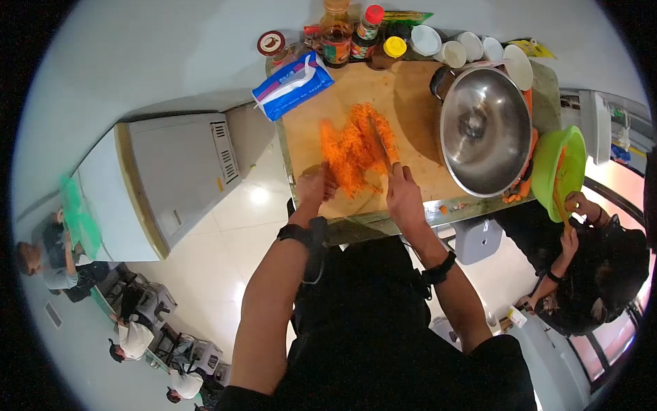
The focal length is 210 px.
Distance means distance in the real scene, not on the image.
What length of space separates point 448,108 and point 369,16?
345mm

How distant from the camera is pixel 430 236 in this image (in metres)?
0.405

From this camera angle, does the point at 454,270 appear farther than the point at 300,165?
No

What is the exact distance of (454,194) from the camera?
0.603 metres

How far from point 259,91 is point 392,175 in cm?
35.5

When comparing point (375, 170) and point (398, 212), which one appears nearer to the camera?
point (398, 212)

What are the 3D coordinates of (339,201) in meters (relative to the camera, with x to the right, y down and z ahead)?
(0.032, -0.011, 0.638)

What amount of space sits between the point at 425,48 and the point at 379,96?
0.597 feet

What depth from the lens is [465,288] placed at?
0.346 m

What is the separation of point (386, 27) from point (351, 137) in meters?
0.292

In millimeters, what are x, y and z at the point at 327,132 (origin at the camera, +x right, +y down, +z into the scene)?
(-4, -182, 509)

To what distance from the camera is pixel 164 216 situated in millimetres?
687

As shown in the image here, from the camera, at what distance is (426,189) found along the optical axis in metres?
0.592

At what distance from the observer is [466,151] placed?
537mm

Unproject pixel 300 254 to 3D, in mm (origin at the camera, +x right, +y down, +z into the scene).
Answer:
(-49, 85, 361)

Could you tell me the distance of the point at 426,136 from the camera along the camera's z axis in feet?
1.734

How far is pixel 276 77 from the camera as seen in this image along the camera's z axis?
0.400 metres

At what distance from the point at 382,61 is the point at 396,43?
5.28 inches

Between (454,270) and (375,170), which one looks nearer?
(454,270)

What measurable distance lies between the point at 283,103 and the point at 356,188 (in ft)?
1.009

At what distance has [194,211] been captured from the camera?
93.6 cm
